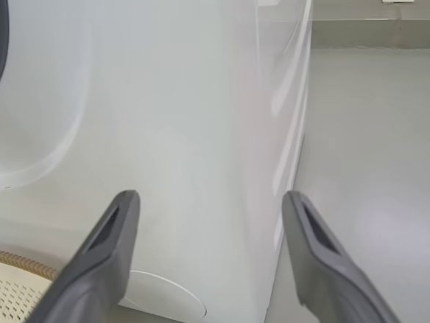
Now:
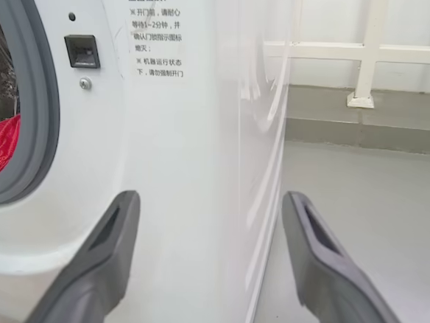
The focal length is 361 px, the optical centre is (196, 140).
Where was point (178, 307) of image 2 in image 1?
[190, 215]
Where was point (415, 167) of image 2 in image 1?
out of view
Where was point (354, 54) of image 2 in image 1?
out of view
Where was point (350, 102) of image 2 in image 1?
out of view
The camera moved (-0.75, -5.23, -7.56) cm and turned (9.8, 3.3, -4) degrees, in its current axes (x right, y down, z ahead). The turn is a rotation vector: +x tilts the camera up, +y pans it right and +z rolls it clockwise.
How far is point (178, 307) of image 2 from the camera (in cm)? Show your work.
Same point in image 1: (190, 215)
Lens distortion: small
With the camera's turn undone = (190, 215) rotated by (-9.8, -3.3, 4) degrees = (161, 281)
Disparity in y = 281 - 307 = -26 px
Pixels from centre = 281 - 140 = 141 px
Depth = (focal length · move down - pixels from centre · move ahead) / disparity = (361 · (-5.23) - 141 · (-7.56)) / (-26) = (-1888.03 - (-1065.96)) / (-26) = -822.07 / (-26) = 31.6 cm
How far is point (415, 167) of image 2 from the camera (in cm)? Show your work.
Same point in image 1: out of view, so can't triangulate
Estimated depth ≈ 85.6 cm
